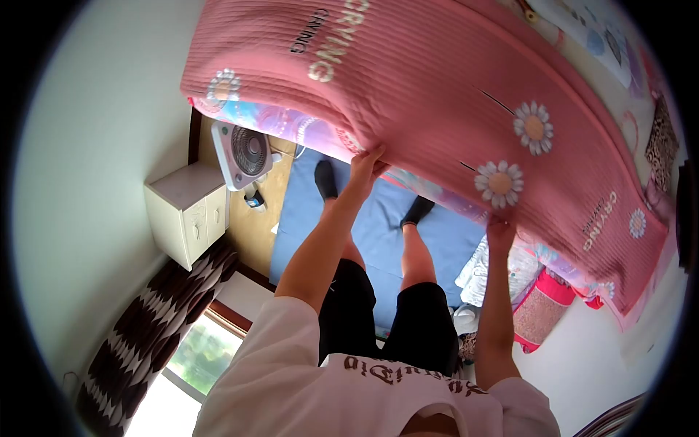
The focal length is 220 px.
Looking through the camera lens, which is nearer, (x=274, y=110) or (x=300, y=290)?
(x=300, y=290)

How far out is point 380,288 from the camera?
1365 millimetres

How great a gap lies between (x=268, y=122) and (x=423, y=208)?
82.6 cm

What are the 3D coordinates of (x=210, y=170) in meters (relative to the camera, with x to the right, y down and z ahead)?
(-0.902, -0.296, 1.179)

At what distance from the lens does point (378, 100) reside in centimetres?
45.8

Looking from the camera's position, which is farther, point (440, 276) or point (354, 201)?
point (440, 276)

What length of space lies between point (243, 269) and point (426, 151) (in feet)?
5.579

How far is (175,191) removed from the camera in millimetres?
1065

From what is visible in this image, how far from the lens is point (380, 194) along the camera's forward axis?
1079 mm

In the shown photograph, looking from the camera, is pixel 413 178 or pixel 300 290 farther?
pixel 413 178

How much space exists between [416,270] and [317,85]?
61.9 cm

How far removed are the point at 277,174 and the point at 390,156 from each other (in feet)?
2.729

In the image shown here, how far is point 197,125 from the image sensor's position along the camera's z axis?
108.7 cm

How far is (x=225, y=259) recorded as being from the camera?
4.623ft

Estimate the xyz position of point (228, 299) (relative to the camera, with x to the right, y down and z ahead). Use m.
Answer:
(-0.910, 0.593, 1.357)

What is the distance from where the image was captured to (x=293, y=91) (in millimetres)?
487

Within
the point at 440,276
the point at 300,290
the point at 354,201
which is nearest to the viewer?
the point at 300,290

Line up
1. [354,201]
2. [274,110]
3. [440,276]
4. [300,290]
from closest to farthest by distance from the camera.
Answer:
[300,290] < [354,201] < [274,110] < [440,276]

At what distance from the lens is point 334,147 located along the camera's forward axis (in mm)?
577

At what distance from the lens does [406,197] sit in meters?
1.087

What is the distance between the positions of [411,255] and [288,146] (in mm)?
812

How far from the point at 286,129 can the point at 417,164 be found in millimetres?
364

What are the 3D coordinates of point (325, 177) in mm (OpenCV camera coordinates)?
(-134, -189, 1035)
